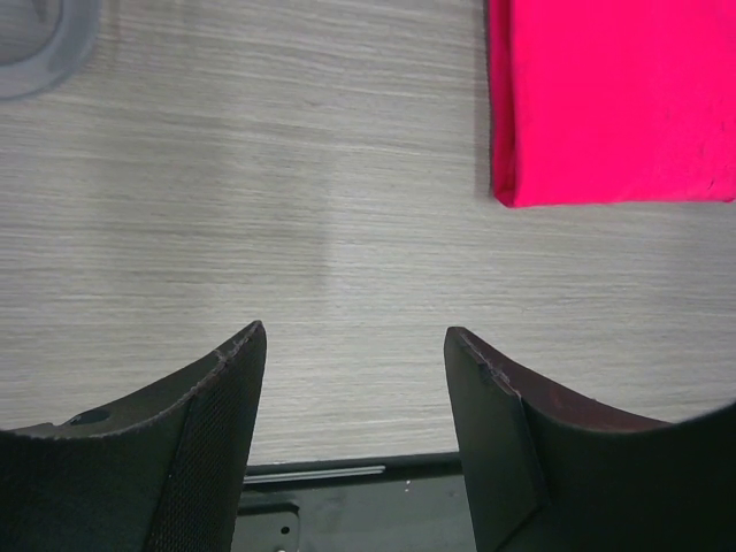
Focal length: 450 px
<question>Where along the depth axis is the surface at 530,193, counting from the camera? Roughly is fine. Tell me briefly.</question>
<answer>300 mm or so.</answer>
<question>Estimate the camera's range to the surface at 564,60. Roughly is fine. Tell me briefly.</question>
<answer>Depth: 311 mm.</answer>
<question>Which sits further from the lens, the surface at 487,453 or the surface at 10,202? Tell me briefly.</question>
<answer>The surface at 10,202 is more distant.</answer>
